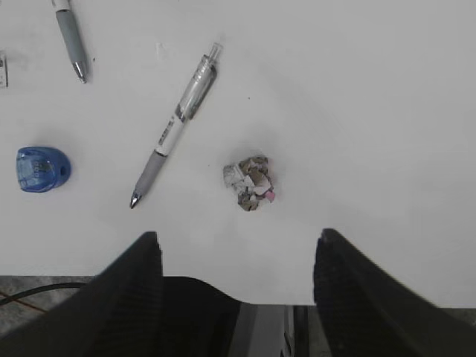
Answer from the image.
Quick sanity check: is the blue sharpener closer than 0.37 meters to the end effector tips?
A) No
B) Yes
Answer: B)
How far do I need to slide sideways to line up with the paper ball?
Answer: 0.013 meters to the right
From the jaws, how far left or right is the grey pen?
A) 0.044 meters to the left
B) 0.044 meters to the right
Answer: A)
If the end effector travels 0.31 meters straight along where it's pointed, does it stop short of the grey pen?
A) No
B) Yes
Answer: A)
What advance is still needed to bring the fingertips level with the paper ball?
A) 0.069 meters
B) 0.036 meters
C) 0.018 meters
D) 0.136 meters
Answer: D)
